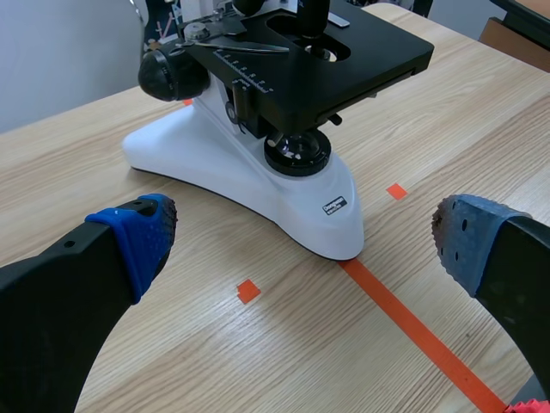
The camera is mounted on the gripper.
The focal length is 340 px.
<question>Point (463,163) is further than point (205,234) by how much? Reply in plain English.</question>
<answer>From the viewpoint, point (463,163) is farther than point (205,234) by approximately 73 millimetres.</answer>
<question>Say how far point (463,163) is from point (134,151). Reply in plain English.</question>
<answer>The Euclidean distance from point (463,163) to point (134,151) measures 411 millimetres.</answer>
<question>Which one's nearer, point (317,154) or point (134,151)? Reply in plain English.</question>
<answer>From the camera's viewpoint, the closer of point (317,154) and point (134,151) is point (317,154).</answer>
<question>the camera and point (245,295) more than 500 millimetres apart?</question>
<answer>No</answer>
